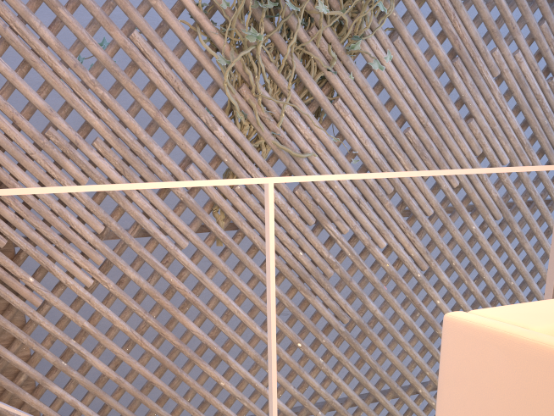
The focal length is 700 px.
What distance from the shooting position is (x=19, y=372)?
7.59ft

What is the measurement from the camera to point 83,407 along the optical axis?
7.68 ft

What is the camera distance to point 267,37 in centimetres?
263

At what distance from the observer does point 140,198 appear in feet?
7.98

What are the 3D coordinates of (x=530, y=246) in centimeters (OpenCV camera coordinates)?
(113, 18, 329)

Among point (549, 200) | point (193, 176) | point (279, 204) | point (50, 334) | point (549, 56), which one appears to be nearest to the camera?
point (50, 334)

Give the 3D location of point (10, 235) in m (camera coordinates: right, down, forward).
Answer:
(-0.83, 0.08, 2.24)

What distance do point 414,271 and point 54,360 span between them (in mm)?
1508

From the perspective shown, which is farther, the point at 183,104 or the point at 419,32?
the point at 419,32

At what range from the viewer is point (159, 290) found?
396 cm

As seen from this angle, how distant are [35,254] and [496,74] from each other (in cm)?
193

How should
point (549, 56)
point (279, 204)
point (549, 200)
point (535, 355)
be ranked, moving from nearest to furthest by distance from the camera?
point (535, 355), point (279, 204), point (549, 56), point (549, 200)

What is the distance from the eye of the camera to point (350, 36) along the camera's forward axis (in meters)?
2.79

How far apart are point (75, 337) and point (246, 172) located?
0.83 meters

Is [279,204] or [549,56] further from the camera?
[549,56]

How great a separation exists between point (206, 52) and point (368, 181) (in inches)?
29.6

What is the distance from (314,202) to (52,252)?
1.02m

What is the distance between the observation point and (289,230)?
2.71 meters

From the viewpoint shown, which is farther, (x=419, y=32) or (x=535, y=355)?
(x=419, y=32)

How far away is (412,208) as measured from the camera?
2.97 meters

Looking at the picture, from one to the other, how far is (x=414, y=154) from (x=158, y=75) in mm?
1049

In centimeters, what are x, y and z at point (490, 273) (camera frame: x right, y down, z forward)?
(140, 43, 479)

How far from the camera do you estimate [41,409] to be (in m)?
2.27
